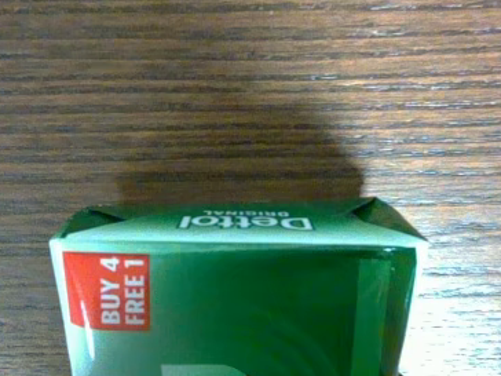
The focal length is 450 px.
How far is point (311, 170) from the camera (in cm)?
8.9
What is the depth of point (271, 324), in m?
0.066
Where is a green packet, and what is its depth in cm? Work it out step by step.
Position in the image: (238, 302)
Edges: (68, 342), (404, 332)
Span in the image = √((404 − 68)² + (342 − 332)²) = 336 px
True span ≈ 5.1 cm
Distance from the camera = focal length × true span / span in the image = 450 × 5.1 / 336 = 6.8 cm
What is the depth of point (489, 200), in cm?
9.1
